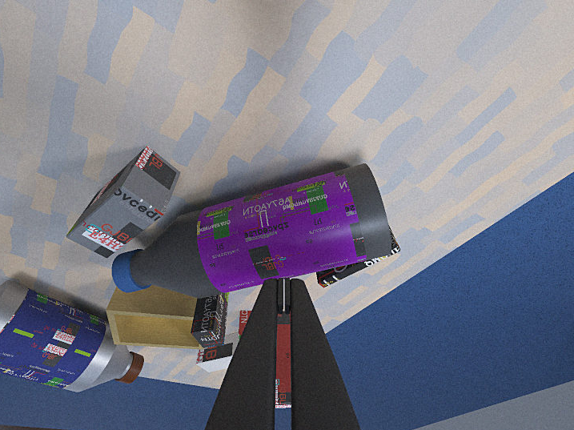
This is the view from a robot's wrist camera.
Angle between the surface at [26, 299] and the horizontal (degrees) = 69
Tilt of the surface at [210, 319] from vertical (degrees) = 1
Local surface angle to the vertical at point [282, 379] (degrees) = 0
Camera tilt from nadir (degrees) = 42
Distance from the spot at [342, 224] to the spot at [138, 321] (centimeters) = 25.2
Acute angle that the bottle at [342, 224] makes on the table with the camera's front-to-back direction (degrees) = 77
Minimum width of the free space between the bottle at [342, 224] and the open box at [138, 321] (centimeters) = 3.7
